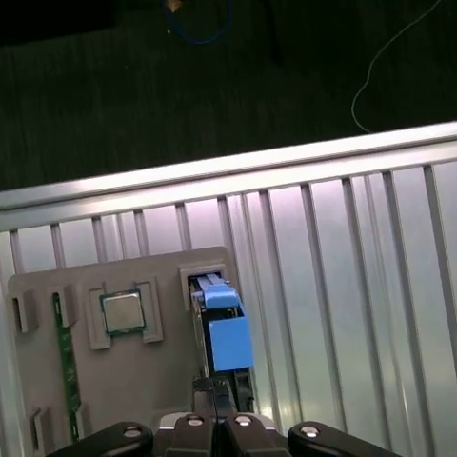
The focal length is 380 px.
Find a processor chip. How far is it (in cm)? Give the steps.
Position in the image: (122, 308)
Edge pixels: (119, 293), (126, 332)
Size in pixels = sqrt((126 - 119)**2 + (332 - 293)**2) = 40 px
True size ~ 3.5 cm
Depth = focal length * true size / size in pixels = 380 * 3.5 / 40 = 33.2 cm
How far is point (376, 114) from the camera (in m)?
1.186
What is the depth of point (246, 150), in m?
1.173
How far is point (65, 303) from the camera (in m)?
0.321
